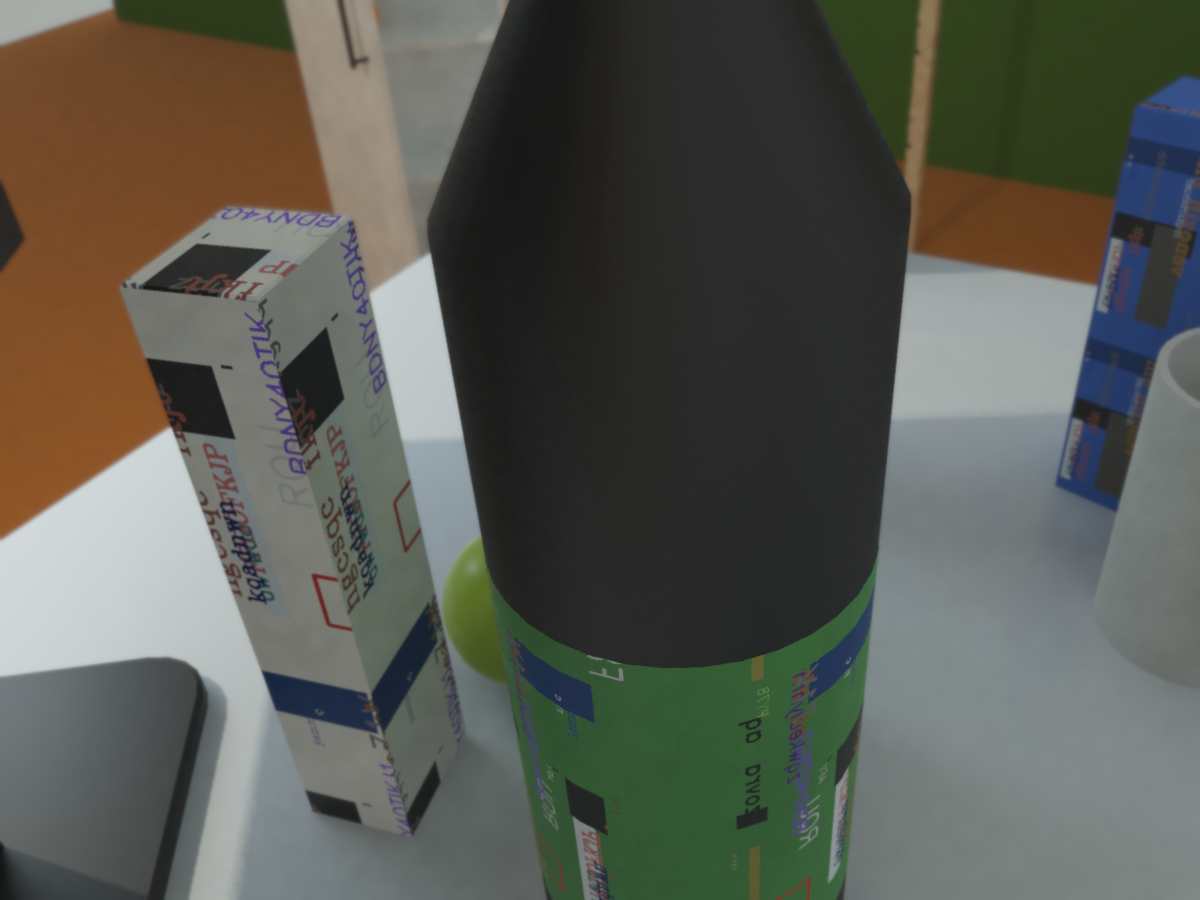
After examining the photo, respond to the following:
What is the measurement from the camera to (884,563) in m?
0.458

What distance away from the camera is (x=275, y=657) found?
0.332 metres

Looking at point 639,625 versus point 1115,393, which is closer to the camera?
point 639,625

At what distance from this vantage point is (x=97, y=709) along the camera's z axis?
413 mm

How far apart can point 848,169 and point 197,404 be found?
175 mm

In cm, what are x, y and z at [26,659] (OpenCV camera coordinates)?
(-23.3, 8.5, 45.1)

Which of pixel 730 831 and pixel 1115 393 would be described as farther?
pixel 1115 393

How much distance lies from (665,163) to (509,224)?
2.7cm

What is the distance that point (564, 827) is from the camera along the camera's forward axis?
0.266 meters

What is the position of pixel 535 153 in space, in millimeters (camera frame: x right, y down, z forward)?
(-10, -46, 172)

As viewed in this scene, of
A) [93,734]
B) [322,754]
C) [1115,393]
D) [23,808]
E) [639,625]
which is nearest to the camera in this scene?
[639,625]

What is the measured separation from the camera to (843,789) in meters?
0.267

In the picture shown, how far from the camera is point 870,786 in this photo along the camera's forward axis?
1.220ft

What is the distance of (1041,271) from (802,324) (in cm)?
247.0

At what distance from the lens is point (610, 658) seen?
0.712 feet

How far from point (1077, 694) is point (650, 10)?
32.3 cm

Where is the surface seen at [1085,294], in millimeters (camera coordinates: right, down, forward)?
(273, -87, 624)

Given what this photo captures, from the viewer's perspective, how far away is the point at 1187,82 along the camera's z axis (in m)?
0.403

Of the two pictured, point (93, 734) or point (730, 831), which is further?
point (93, 734)

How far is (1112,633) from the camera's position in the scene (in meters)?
0.411

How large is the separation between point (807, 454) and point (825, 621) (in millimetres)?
45

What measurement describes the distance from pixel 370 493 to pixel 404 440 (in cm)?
24.9

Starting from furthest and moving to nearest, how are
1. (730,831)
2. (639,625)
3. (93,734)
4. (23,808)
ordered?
(93,734)
(23,808)
(730,831)
(639,625)
